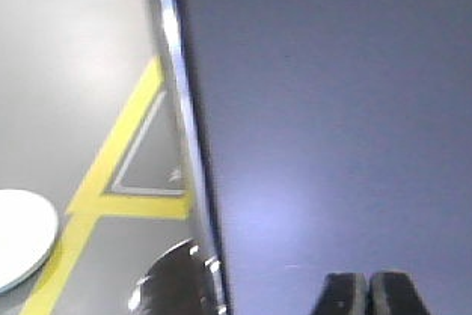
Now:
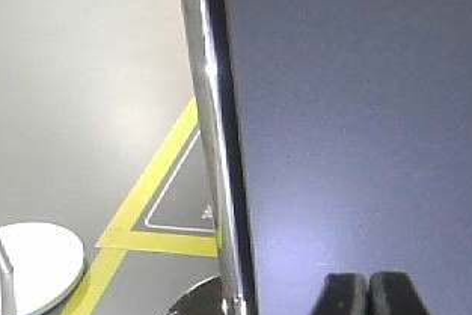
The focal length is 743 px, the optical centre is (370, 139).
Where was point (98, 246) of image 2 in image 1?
[69, 212]
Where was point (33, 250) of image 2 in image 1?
[5, 219]
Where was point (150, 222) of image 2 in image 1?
[118, 185]
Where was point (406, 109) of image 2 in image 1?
[365, 133]
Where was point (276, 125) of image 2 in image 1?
[239, 149]
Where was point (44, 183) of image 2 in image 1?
[10, 147]
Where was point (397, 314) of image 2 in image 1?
on the gripper
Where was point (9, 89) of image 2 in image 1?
out of view
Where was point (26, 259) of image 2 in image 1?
out of view
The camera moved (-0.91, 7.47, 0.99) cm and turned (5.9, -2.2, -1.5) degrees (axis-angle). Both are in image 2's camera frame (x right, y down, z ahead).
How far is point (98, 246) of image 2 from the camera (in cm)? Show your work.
Match in image 1: (69, 212)
Lens distortion: small
Without the rotation = (69, 212) rotated by (-5.9, 2.2, 1.5) degrees = (95, 281)
Parallax in y = 281 − 246 = 35 px
Pixels from centre = 281 − 139 = 142 px
Depth = (focal length × move down − pixels from centre × move ahead) / parallax = (743 × 7.47 − 142 × 0.99) / 35 = (5550.21 − 140.58) / 35 = 5409.63 / 35 = 154.6 cm
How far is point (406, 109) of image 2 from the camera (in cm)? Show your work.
Match in image 1: (365, 133)
Lens distortion: small
Without the rotation = (365, 133) rotated by (-5.9, 2.2, 1.5) degrees = (393, 210)
Parallax in y = 210 − 109 = 101 px
Pixels from centre = 210 − 139 = 71 px
Depth = (focal length × move down − pixels from centre × move ahead) / parallax = (743 × 7.47 − 71 × 0.99) / 101 = (5550.21 − 70.29) / 101 = 5479.92 / 101 = 54.3 cm
